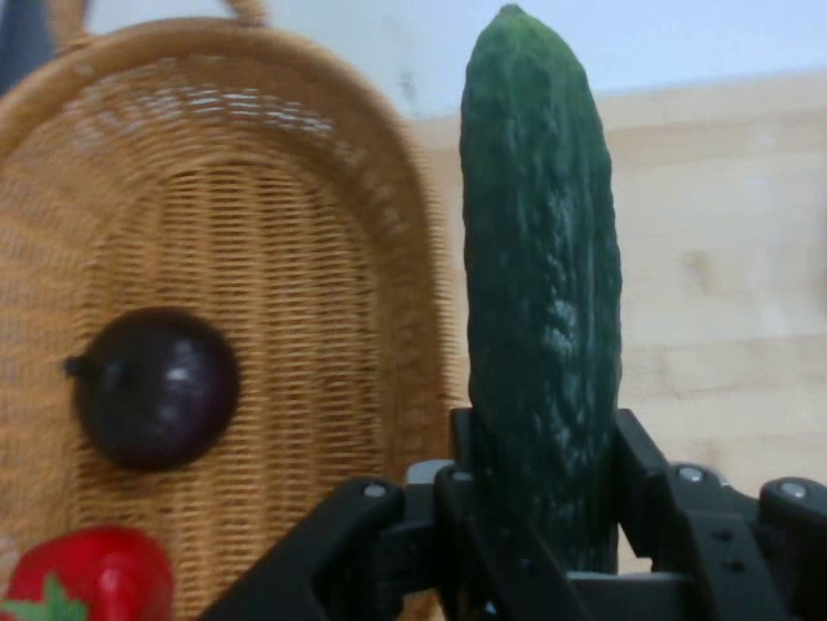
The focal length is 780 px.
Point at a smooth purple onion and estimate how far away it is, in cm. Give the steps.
Pixel: (157, 386)
Edges: (105, 329), (206, 450)
Size in pixels = √((206 - 105)² + (450 - 329)²) = 158 px
Physical size ≈ 7.4 cm
Distance = focal length · physical size / size in pixels = 780 · 7.4 / 158 = 36.5 cm
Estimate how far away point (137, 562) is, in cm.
34.9
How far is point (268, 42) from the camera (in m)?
0.39
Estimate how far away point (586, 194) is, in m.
0.16
